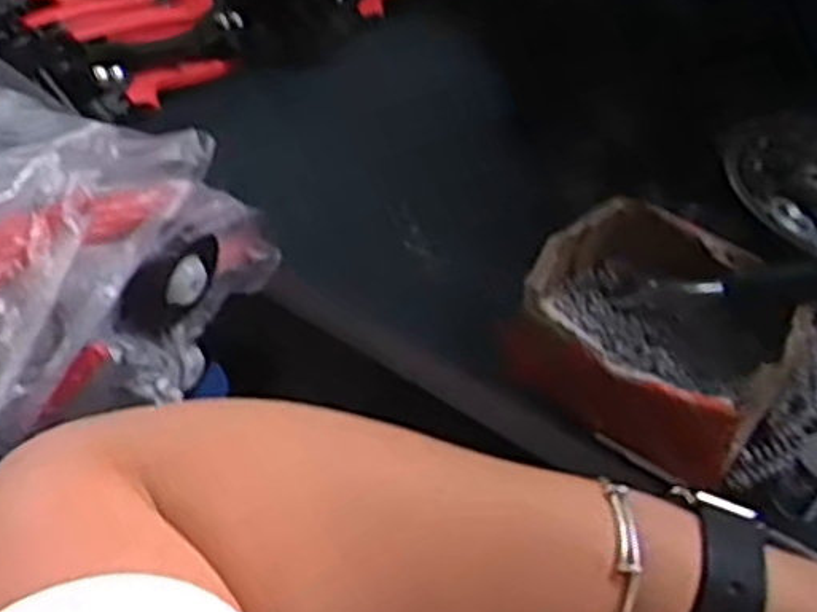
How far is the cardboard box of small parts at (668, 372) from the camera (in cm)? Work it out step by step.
Edge pixels: (540, 253), (774, 407)
Physical size ≈ 18.0 cm
Apparent size = √((774 − 540)² + (407 − 253)²) = 280 px
Focal length ≈ 1000 px
Depth = focal length × physical size / apparent size = 1000 × 18.0 / 280 = 64.3 cm
